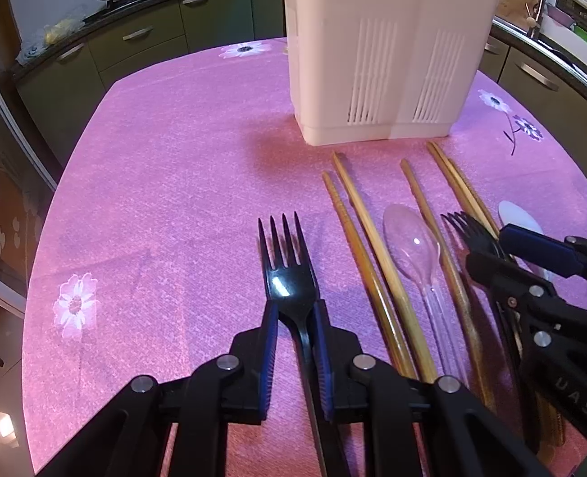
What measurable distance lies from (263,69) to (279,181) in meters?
0.19

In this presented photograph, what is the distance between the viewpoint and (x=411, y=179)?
17.5 cm

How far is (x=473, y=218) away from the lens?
0.516 feet

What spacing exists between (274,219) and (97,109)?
0.31 metres

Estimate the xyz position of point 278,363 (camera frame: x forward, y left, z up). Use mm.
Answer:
(117, 7, -57)

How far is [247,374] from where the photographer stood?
7.7 centimetres

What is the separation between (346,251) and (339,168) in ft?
0.21

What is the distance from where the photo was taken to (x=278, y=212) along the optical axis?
16.4cm

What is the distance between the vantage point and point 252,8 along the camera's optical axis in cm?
113.4

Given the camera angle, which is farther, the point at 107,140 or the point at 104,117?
the point at 104,117

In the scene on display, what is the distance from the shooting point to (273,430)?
3.95 inches

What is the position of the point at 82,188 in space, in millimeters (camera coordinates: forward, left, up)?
(185, 182, 44)

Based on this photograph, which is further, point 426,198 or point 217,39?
point 217,39

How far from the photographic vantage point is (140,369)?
113 mm

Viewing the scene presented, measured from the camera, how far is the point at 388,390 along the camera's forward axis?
66 millimetres

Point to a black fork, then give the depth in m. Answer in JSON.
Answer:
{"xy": [292, 285], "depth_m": 0.132}

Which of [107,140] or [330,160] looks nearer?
[330,160]

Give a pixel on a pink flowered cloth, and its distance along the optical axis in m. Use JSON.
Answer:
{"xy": [170, 180], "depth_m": 0.181}

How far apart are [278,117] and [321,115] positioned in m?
0.06
